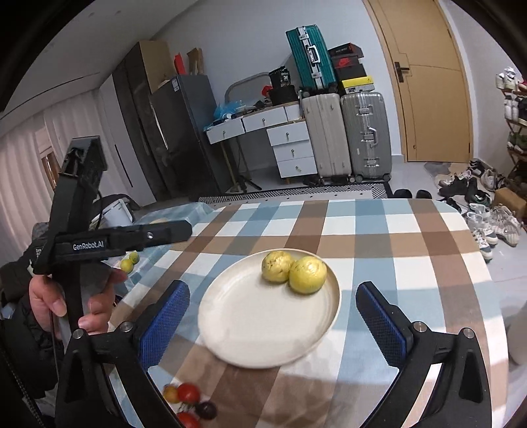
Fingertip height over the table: 13.4 cm.
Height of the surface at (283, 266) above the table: 3.2 cm.
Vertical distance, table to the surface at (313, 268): 4.6 cm.
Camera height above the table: 23.0 cm.
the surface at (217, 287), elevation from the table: 2.1 cm.
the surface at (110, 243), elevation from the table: 19.5 cm.
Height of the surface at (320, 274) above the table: 3.7 cm.
